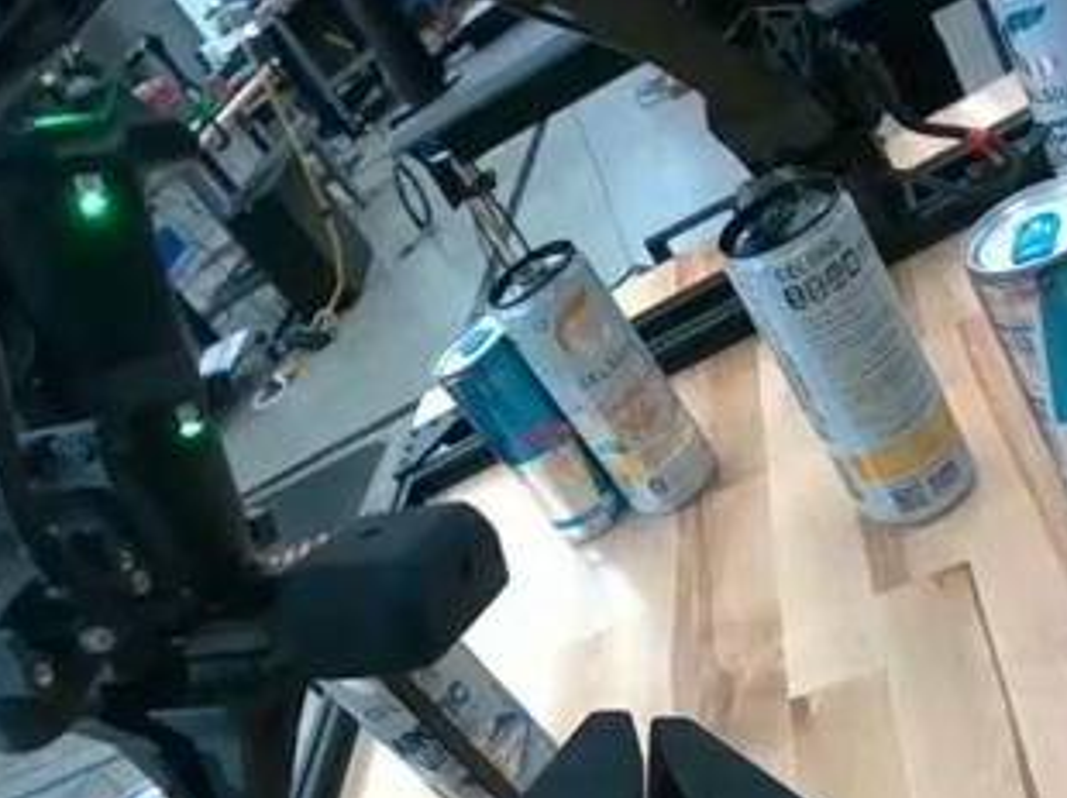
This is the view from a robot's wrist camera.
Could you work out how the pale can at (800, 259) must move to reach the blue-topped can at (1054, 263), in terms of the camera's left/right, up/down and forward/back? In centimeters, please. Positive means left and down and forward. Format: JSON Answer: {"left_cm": -6.8, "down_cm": 2.0, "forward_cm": -7.1}
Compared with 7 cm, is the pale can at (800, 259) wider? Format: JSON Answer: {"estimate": false}
